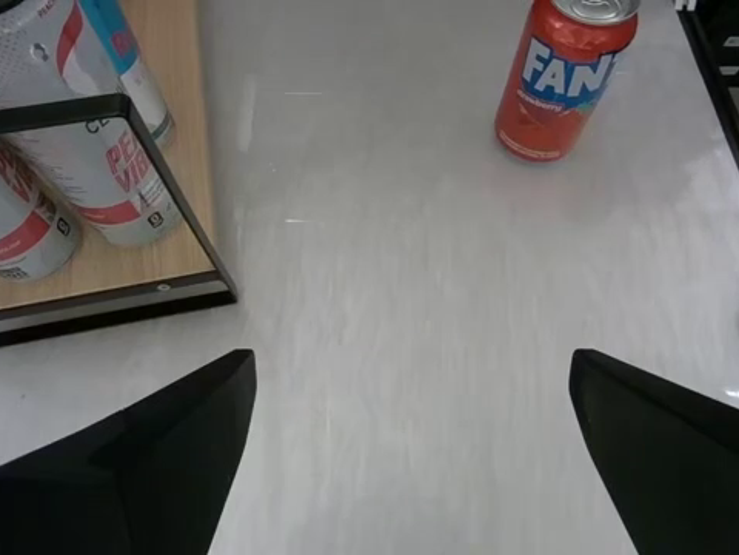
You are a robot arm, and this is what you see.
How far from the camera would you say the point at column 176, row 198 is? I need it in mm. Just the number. 227
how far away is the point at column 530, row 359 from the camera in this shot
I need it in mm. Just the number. 322
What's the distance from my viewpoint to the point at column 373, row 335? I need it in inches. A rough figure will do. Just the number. 13
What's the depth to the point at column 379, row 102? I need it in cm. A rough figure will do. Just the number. 42
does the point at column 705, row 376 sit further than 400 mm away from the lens No
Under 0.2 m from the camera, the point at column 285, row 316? No
